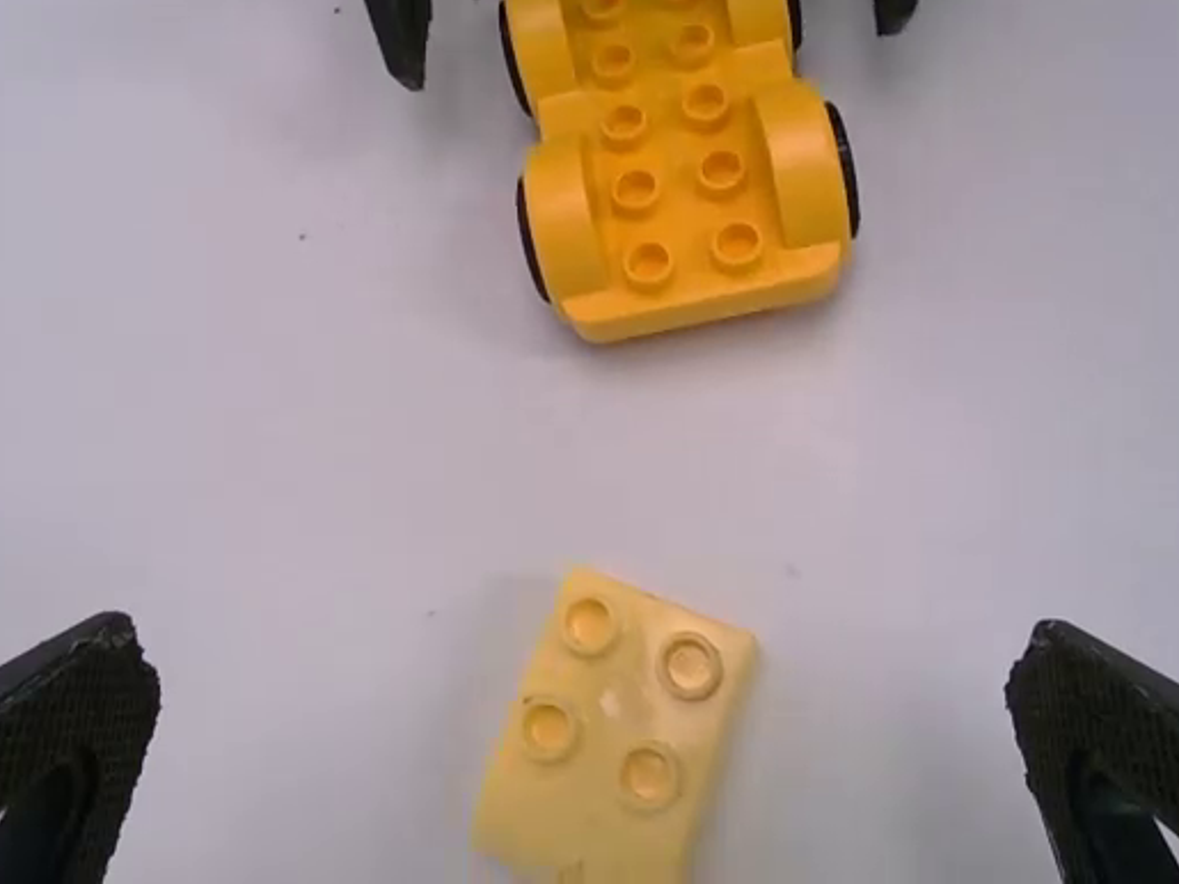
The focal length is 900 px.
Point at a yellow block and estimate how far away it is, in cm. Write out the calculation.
Position in the image: (603, 770)
Edges: (512, 709), (715, 774)
Size in pixels = √((715 − 512)² + (774 − 709)²) = 213 px
True size ≈ 3.1 cm
Distance = focal length × true size / size in pixels = 900 × 3.1 / 213 = 13.1 cm
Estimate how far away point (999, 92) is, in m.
0.184
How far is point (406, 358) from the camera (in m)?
0.191
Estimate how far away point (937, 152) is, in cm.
18.2
